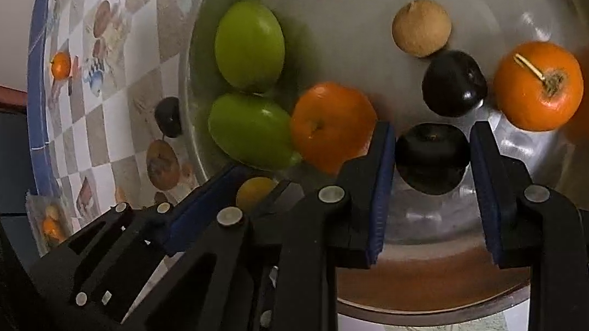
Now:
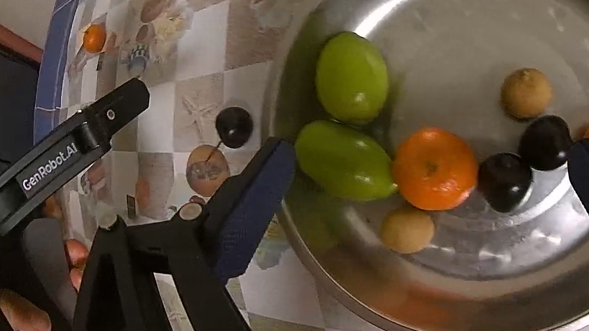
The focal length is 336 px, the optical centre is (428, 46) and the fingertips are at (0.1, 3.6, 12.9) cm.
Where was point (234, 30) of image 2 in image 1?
[163, 24]
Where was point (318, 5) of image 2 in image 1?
out of view
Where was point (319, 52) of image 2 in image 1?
[217, 25]
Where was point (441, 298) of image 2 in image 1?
[375, 267]
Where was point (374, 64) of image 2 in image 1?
[267, 27]
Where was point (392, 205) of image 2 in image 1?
[306, 171]
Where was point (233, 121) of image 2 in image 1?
[169, 111]
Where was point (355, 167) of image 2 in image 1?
[261, 136]
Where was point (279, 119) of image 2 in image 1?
[194, 100]
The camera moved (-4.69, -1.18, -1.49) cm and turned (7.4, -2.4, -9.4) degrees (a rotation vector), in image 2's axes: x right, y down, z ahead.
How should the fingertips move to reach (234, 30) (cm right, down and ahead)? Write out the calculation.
Same point in image 1: (163, 24)
Lens distortion: too large to triangulate
Depth by eye ≈ 23.1 cm
Right of the camera ≈ -15.1 cm
Down from the camera ≈ -1.2 cm
From the fingertips = (right, down, depth) - fingertips = (-15.1, -1.2, 23.1) - (0.1, 3.6, 12.9) = (-15.2, -4.8, 10.2) cm
Is that point where the fingertips would close? no
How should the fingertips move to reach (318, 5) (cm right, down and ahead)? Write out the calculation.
Same point in image 1: out of view, so can't triangulate
Depth by eye ≈ 18.5 cm
Right of the camera ≈ -6.3 cm
Down from the camera ≈ -2.4 cm
From the fingertips = (right, down, depth) - fingertips = (-6.3, -2.4, 18.5) - (0.1, 3.6, 12.9) = (-6.4, -6.0, 5.6) cm
Is that point where the fingertips would close? no
